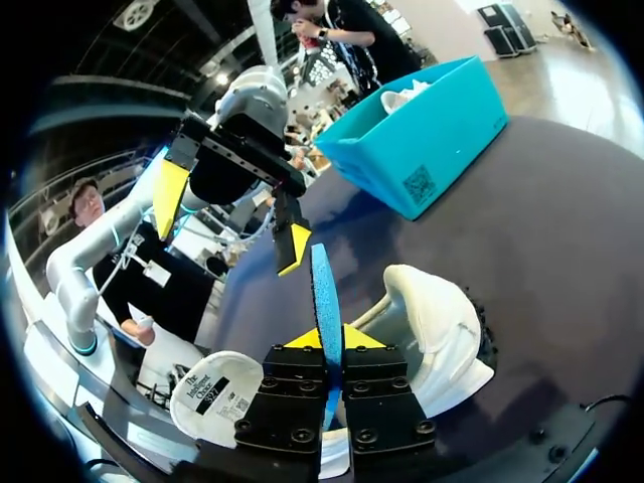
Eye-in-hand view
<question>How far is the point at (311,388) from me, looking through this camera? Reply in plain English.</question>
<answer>About 6.3 centimetres.</answer>
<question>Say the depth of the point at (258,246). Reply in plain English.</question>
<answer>Maybe 81.2 centimetres.</answer>
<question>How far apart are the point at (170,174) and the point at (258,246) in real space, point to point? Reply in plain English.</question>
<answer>They're about 72.6 centimetres apart.</answer>
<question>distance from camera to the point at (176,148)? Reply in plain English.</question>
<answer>The depth is 12.2 centimetres.</answer>
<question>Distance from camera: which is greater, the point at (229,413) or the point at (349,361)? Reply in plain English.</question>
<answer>That's the point at (229,413).</answer>
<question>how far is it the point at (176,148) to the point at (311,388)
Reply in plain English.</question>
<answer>Close to 18.7 centimetres.</answer>
